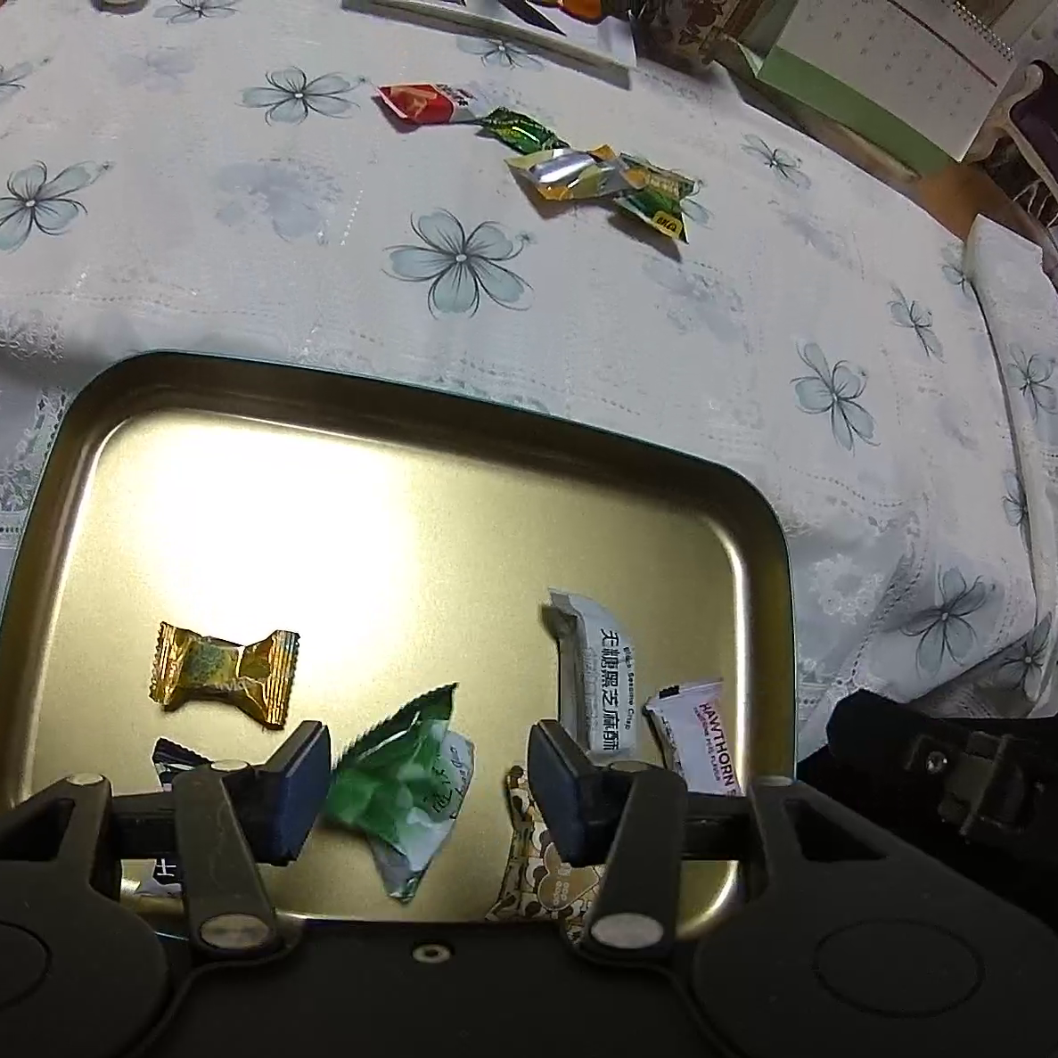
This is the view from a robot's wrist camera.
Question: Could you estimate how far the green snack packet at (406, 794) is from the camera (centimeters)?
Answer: 22.0cm.

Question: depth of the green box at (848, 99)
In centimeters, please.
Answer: 42.2cm.

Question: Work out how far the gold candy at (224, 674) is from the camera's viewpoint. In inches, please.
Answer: 8.9in.

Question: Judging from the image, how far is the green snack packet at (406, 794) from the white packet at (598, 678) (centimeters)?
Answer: 8.3cm.

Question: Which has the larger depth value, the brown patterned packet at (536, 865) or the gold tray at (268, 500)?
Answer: The gold tray.

